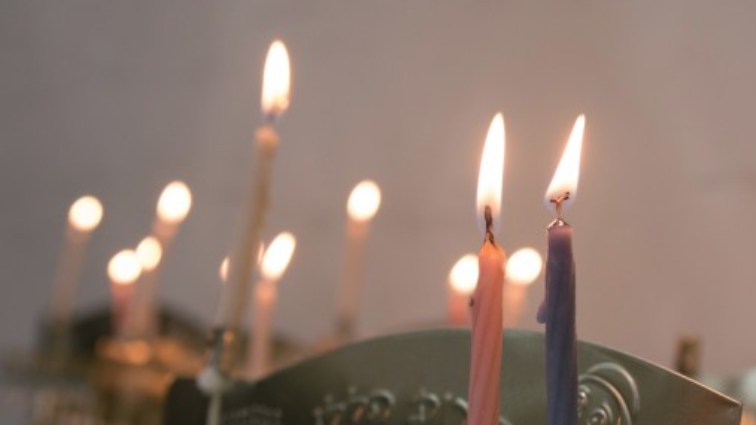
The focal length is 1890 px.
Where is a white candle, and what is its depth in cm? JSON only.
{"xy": [260, 184], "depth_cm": 64.7}
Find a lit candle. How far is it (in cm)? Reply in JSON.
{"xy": [562, 345], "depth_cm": 49.6}
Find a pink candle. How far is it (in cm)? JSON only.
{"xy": [486, 340], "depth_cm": 51.7}
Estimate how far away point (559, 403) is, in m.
0.495
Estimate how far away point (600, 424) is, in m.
0.553
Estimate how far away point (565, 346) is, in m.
0.496
